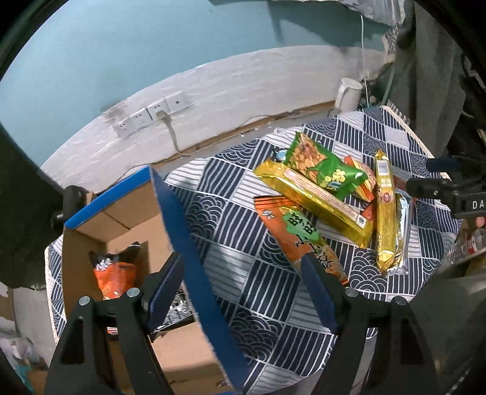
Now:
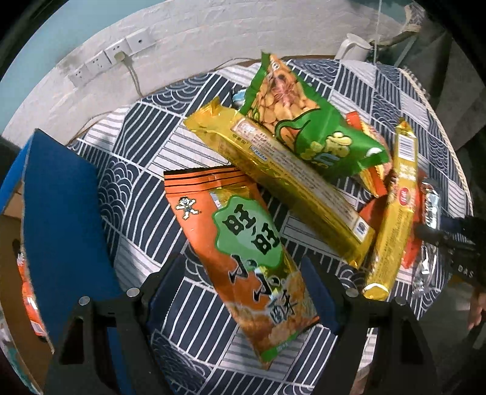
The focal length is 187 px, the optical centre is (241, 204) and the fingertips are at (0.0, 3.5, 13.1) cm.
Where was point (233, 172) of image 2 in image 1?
[285, 199]
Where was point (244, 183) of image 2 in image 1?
[292, 204]
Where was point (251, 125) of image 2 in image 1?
[292, 172]
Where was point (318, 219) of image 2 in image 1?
[335, 220]
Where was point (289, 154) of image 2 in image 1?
[314, 185]
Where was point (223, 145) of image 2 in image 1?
[278, 184]
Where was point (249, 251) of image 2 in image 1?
[303, 233]
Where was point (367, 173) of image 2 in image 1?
[360, 189]
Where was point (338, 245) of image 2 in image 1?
[349, 234]
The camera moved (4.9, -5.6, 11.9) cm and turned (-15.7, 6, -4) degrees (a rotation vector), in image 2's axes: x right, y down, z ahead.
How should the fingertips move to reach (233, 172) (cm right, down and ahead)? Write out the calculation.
Match in image 1: (285, 199)
Lens distortion: small
Corrected for the turn = (285, 199) rotated by (15.7, -6, 4) degrees = (268, 149)
Shift in x = 268 - 233 = 35 px
Pixels from centre = 268 - 241 = 27 px
Depth = (focal length × move right - pixels from centre × move ahead) / shift = (187 × 4.9 - 27 × 11.9) / 35 = (916.3 - 321.3) / 35 = 595 / 35 = 17.0 cm
Right of the camera = (x - centre x) × depth / focal length = (233 - 241) × 17.0 / 187 = -0.7 cm
Down from the camera = (y - centre y) × depth / focal length = (172 - 204) × 17.0 / 187 = -2.9 cm
From the fingertips = (right, down, depth) - fingertips = (-0.7, -2.9, 17.0) - (0.0, 3.5, 13.1) = (-0.7, -6.4, 3.9) cm
Is that point where the fingertips would close? no
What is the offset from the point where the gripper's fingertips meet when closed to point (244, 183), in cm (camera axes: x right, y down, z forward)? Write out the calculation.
Match in image 1: (292, 204)
Lens distortion: small
Corrected for the turn = (292, 204) rotated by (15.7, -6, 4) degrees = (274, 155)
Shift in x = 274 - 244 = 30 px
Pixels from centre = 274 - 241 = 33 px
Depth = (focal length × move right - pixels from centre × move ahead) / shift = (187 × 4.9 - 33 × 11.9) / 30 = (916.3 - 392.7) / 30 = 523.6 / 30 = 17.5 cm
Right of the camera = (x - centre x) × depth / focal length = (244 - 241) × 17.5 / 187 = 0.3 cm
Down from the camera = (y - centre y) × depth / focal length = (183 - 204) × 17.5 / 187 = -2.0 cm
From the fingertips = (right, down, depth) - fingertips = (0.3, -2.0, 17.5) - (0.0, 3.5, 13.1) = (0.3, -5.5, 4.4) cm
Is that point where the fingertips would close? no
